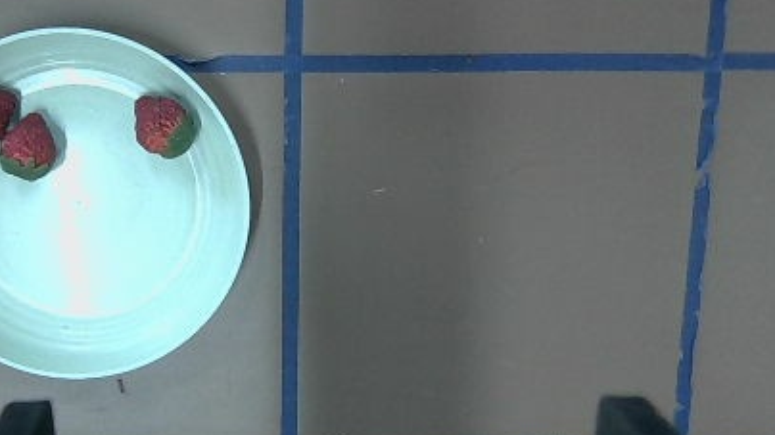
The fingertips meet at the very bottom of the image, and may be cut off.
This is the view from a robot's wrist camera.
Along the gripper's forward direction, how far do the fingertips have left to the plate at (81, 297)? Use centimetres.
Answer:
about 35.4 centimetres
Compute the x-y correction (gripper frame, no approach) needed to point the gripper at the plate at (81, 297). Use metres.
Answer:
0.124 metres to the left, 0.095 metres down
